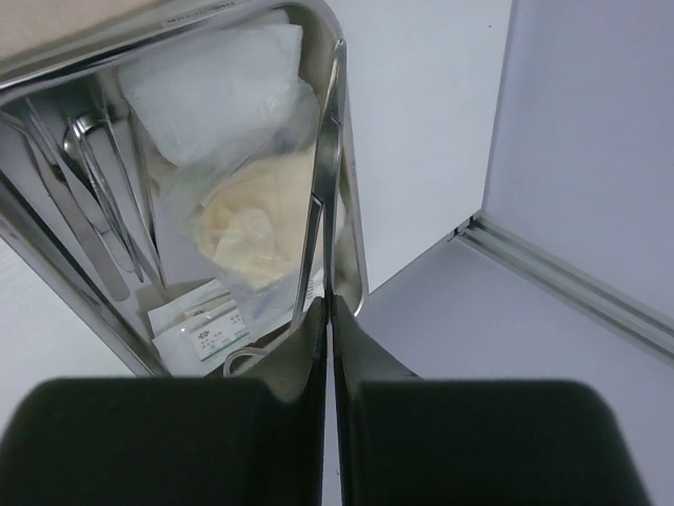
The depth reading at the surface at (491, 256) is 0.49 m.
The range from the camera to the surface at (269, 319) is 0.29 m.
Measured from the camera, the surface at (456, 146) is 0.37 m away.
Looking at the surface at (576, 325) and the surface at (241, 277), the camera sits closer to the surface at (241, 277).
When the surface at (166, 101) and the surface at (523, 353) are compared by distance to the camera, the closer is the surface at (166, 101).
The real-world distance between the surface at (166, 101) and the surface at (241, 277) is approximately 0.09 m.
